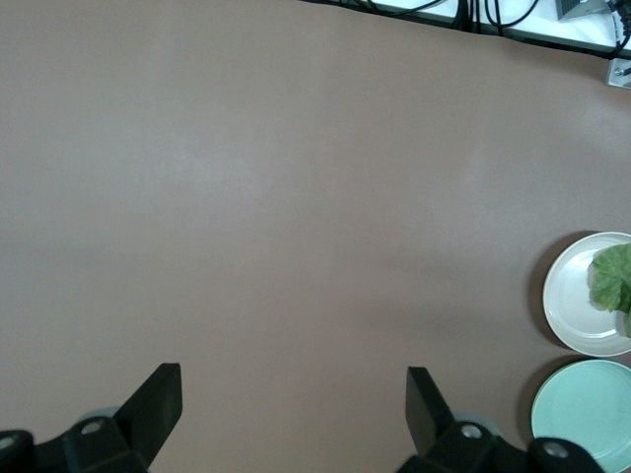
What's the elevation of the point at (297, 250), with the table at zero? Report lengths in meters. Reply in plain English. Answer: Its height is 0.000 m.
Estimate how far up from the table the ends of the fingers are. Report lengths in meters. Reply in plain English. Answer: The tips are 0.448 m up.
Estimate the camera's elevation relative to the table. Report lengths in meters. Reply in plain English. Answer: It's 0.608 m up.
